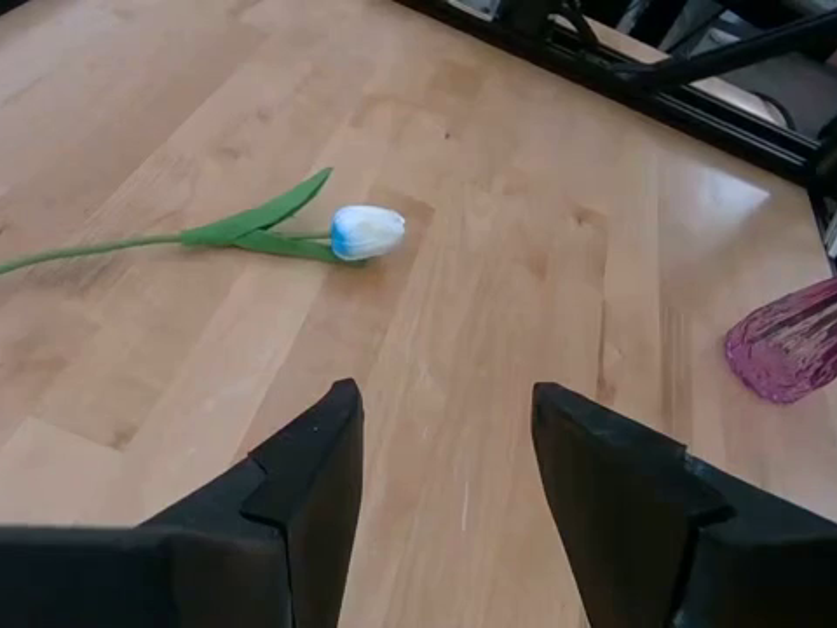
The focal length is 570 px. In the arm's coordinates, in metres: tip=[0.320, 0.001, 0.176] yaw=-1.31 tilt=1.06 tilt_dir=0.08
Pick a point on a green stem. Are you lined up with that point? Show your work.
Green stem: at (74, 252)
Where the gripper would land if lowered straight down: (293, 618)
Error right in the image: about -0.145 m
Error up in the image: about 0.174 m
Image right, in the arm's axes = (cos(yaw), sin(yaw)) = (cos(-1.31), sin(-1.31)) = (0.258, -0.966)
Image up, in the arm's axes = (-sin(yaw), cos(yaw)) = (0.966, 0.258)
Move = error right * image right + error up * image up = -0.145 * (0.258, -0.966) + 0.174 * (0.966, 0.258) = (0.131, 0.185) m
New position = tip + move = (0.320, 0.001) + (0.131, 0.185) = (0.451, 0.186) m
Distance to move = sqrt(0.131^2 + 0.185^2) = 0.227 m
Lined up (within 0.02 m)? 0.227 >= 0.02, so no
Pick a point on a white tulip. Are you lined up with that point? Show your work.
White tulip: at (368, 227)
Where the gripper would land if lowered straight down: (293, 618)
Error right in the image: about 0.014 m
Error up in the image: about 0.209 m
Image right, in the arm's axes = (cos(yaw), sin(yaw)) = (cos(-1.31), sin(-1.31)) = (0.258, -0.966)
Image up, in the arm's axes = (-sin(yaw), cos(yaw)) = (0.966, 0.258)
Move = error right * image right + error up * image up = 0.014 * (0.258, -0.966) + 0.209 * (0.966, 0.258) = (0.206, 0.040) m
New position = tip + move = (0.320, 0.001) + (0.206, 0.040) = (0.526, 0.041) m
Distance to move = sqrt(0.206^2 + 0.040^2) = 0.210 m
Lined up (within 0.02 m)? 0.210 >= 0.02, so no
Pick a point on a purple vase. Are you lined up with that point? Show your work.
Purple vase: at (799, 339)
Where the gripper would land if lowered straight down: (293, 618)
Error right in the image: about 0.313 m
Error up in the image: about 0.177 m
Image right, in the arm's axes = (cos(yaw), sin(yaw)) = (cos(-1.31), sin(-1.31)) = (0.258, -0.966)
Image up, in the arm's axes = (-sin(yaw), cos(yaw)) = (0.966, 0.258)
Move = error right * image right + error up * image up = 0.313 * (0.258, -0.966) + 0.177 * (0.966, 0.258) = (0.252, -0.257) m
New position = tip + move = (0.320, 0.001) + (0.252, -0.257) = (0.572, -0.256) m
Distance to move = sqrt(0.252^2 + (-0.257)^2) = 0.360 m
Lined up (within 0.02 m)? 0.360 >= 0.02, so no
